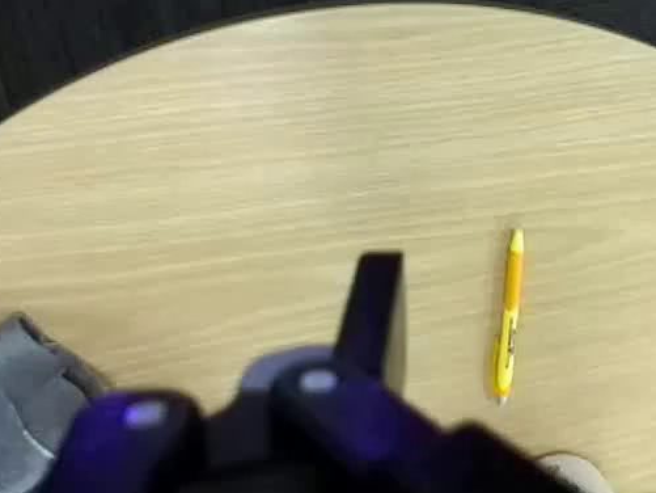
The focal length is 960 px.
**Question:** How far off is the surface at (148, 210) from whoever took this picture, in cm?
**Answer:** 63 cm

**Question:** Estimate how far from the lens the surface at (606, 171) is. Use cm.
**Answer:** 64 cm

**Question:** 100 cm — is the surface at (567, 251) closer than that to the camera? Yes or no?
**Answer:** yes

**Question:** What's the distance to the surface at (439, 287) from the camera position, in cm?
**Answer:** 67 cm

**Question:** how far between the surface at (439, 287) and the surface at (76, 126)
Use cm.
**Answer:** 26 cm

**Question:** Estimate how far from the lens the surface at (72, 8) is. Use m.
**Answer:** 1.29 m

